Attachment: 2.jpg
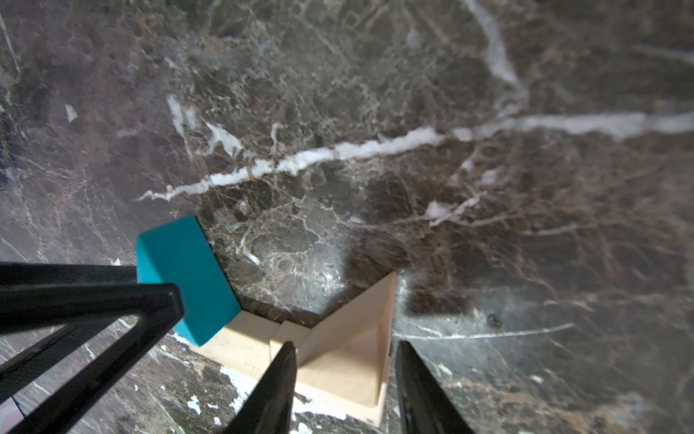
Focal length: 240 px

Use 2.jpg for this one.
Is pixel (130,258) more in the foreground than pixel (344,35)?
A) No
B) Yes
A) No
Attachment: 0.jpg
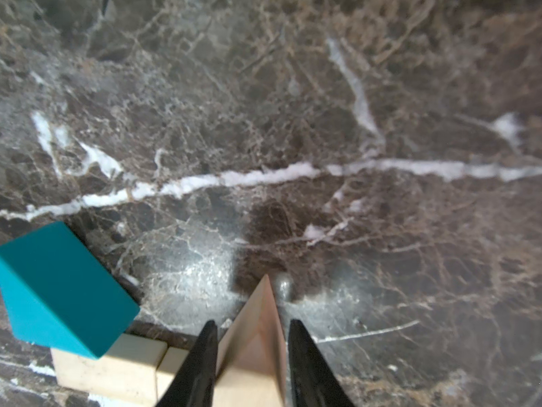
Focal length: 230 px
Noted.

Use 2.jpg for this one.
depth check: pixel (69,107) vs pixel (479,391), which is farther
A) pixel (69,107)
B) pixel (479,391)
A) pixel (69,107)
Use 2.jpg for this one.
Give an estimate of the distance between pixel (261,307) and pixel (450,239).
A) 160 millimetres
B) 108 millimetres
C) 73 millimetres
B) 108 millimetres
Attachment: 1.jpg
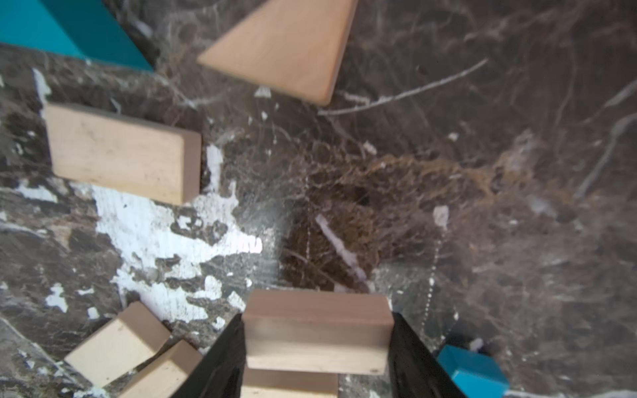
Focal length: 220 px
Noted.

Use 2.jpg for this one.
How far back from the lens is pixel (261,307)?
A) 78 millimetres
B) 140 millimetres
B) 140 millimetres
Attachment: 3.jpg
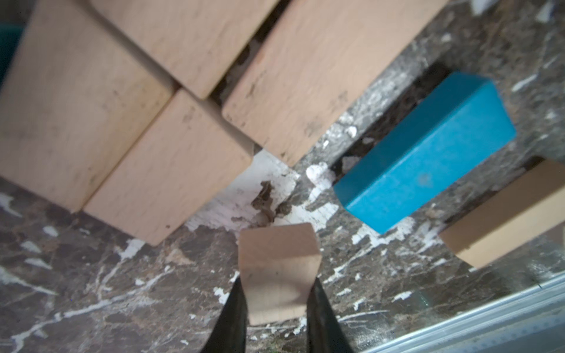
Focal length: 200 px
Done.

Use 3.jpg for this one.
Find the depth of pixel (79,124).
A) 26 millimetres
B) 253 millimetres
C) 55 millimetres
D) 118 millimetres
C) 55 millimetres
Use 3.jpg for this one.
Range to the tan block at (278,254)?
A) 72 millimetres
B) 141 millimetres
A) 72 millimetres
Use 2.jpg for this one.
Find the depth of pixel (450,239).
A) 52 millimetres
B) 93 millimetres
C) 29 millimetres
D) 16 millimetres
B) 93 millimetres
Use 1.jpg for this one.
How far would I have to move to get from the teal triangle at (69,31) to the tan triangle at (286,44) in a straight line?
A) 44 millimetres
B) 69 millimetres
B) 69 millimetres
